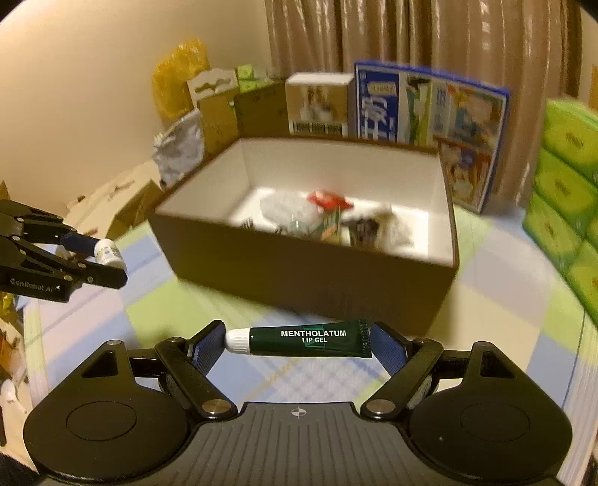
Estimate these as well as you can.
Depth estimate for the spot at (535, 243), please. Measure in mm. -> About 353 millimeters.
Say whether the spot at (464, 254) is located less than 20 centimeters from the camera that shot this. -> no
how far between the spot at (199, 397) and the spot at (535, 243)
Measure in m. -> About 0.526 meters.
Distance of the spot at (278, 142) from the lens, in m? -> 0.439 meters.
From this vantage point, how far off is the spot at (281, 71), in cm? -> About 163.3 centimeters from the camera.
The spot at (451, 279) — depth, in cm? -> I'd say 20.4 centimeters.
